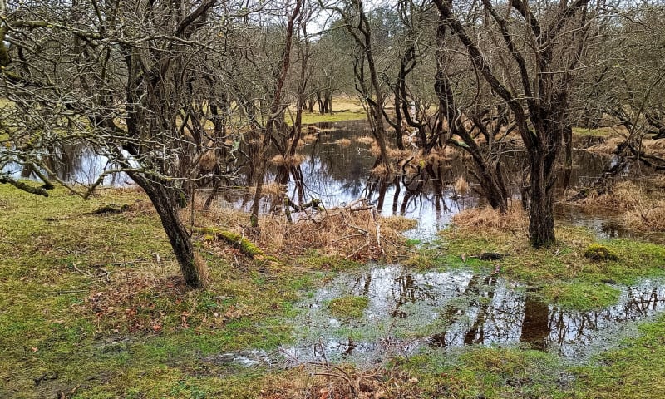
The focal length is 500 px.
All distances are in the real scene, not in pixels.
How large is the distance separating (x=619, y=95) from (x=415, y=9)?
698 centimetres

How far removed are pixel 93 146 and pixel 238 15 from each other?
2405mm

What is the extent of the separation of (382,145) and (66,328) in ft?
54.0

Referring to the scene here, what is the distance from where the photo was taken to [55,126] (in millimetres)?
4129

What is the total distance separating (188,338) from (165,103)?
12.9ft

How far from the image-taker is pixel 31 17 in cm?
618

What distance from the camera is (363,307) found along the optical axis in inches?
289

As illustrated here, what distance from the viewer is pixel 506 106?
13141 mm

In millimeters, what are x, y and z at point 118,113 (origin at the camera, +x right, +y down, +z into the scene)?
(-2206, -887, 5121)

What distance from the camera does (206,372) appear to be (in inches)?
212

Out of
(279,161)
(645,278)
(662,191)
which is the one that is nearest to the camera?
(645,278)

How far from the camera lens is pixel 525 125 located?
905 cm

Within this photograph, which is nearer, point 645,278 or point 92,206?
point 645,278

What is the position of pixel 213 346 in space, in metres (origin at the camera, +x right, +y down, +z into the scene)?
(-1.44, 1.77, 5.99)

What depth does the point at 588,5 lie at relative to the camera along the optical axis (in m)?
11.7

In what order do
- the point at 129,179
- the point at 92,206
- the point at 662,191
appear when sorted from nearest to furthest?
the point at 92,206
the point at 662,191
the point at 129,179

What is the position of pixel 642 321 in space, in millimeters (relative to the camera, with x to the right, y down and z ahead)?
(4123, 1622, 6617)

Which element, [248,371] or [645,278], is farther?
[645,278]

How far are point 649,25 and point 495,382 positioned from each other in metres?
8.30

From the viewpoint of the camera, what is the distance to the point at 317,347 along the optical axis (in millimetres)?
6047

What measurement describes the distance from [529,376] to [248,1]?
10.7 metres

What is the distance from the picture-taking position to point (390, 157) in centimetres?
2564

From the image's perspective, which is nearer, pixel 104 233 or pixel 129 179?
pixel 104 233
